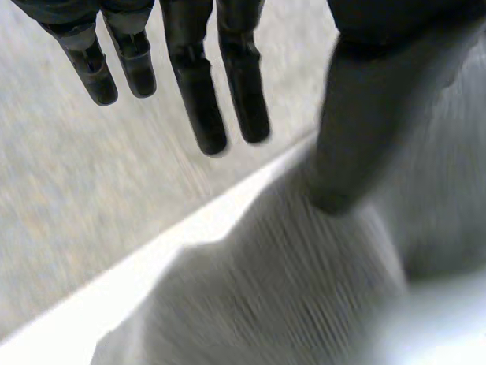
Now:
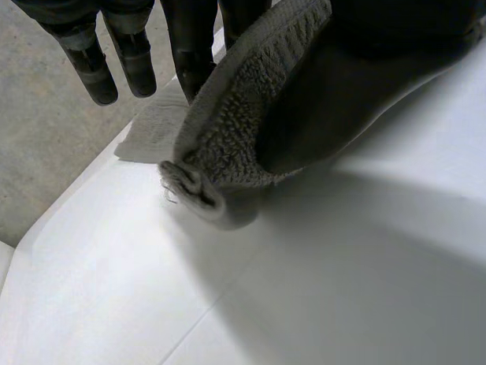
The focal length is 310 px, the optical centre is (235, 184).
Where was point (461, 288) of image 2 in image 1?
out of view
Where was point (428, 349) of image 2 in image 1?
out of view
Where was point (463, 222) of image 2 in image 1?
out of view
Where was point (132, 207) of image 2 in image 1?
out of view
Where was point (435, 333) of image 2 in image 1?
out of view
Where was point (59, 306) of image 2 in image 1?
out of view
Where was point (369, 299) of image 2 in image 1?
out of view
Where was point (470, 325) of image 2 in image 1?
out of view
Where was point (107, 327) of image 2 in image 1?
out of view
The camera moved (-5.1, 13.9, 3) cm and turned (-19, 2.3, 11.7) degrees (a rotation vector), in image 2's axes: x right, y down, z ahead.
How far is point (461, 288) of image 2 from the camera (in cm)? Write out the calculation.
Same point in image 1: out of view, so can't triangulate
Depth by eye ≈ 8.2 cm
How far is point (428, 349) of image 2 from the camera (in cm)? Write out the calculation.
Same point in image 1: out of view, so can't triangulate
Depth by eye ≈ 7.8 cm
